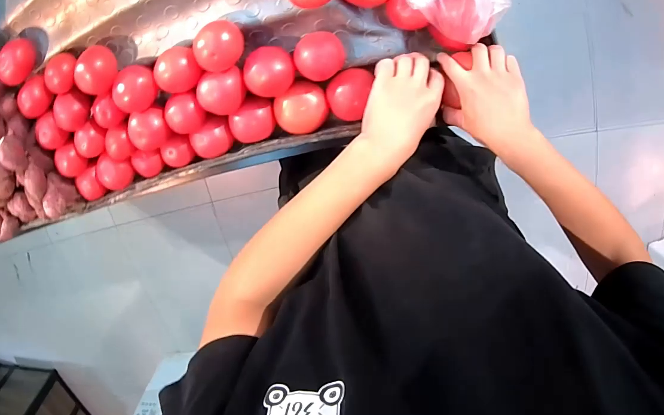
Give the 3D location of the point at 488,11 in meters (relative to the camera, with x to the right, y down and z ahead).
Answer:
(0.177, -0.233, 0.358)

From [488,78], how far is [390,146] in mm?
157

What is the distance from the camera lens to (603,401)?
0.498 feet

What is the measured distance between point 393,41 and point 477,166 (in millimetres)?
218

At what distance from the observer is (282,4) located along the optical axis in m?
0.419

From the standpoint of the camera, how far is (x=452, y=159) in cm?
50.3

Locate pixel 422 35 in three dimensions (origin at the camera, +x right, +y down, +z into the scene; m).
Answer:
(0.129, -0.259, 0.495)

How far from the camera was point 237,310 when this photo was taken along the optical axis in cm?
37.6

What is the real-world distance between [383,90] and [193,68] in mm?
257

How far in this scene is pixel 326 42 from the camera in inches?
17.54

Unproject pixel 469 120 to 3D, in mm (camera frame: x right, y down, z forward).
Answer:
(171, -110, 431)

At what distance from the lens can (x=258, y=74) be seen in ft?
1.480

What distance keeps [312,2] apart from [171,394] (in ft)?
1.512

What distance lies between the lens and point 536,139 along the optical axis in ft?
1.249

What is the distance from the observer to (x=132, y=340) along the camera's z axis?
191.4 centimetres

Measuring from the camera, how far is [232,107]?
1.612 feet

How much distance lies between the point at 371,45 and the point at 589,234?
379 mm
